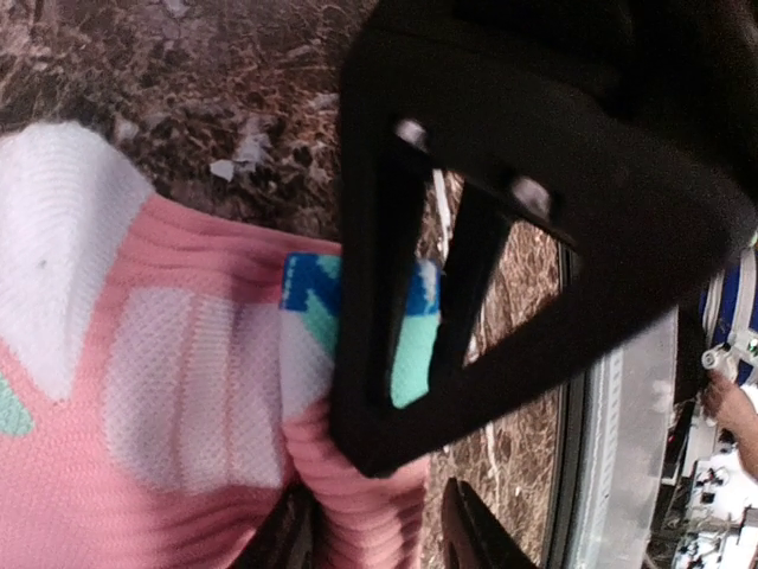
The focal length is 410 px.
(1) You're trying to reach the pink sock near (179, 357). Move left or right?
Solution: left
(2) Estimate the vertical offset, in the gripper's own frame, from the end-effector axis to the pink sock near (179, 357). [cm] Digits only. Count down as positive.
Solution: -4.5
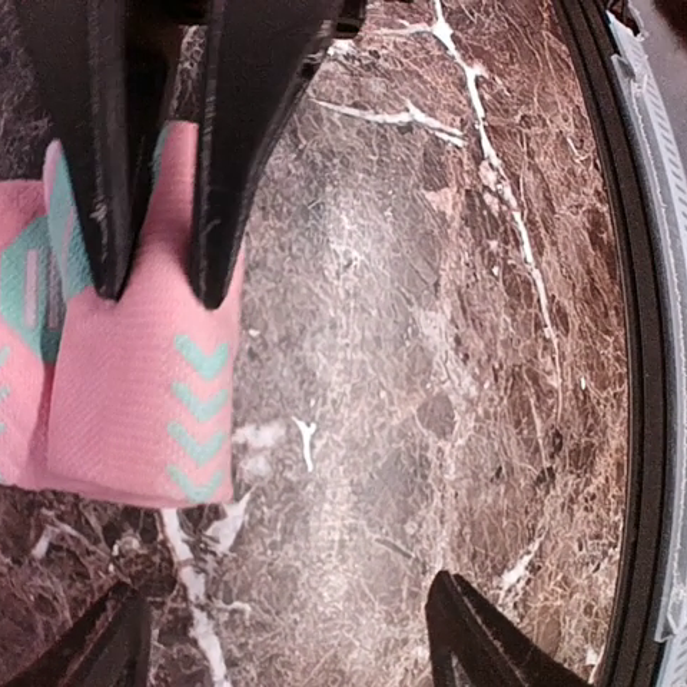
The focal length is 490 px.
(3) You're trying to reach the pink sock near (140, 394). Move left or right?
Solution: left
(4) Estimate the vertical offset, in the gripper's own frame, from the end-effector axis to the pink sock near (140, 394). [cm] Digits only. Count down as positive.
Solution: -3.9
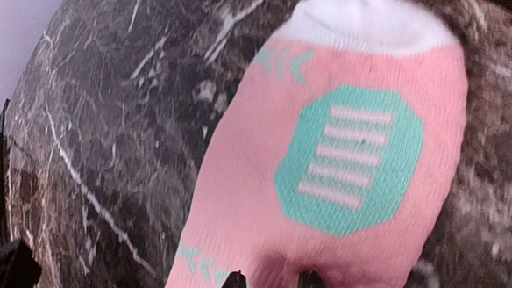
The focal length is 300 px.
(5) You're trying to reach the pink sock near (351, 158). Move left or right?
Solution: right
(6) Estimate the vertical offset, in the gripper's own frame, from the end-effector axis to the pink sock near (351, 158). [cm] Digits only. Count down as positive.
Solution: -3.7
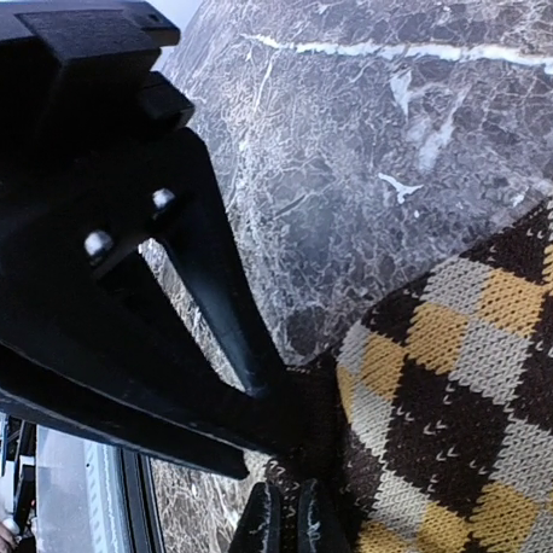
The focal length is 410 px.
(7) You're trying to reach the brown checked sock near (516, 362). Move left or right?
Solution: right
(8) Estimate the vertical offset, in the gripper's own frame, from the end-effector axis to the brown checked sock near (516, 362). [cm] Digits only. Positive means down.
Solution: -4.7
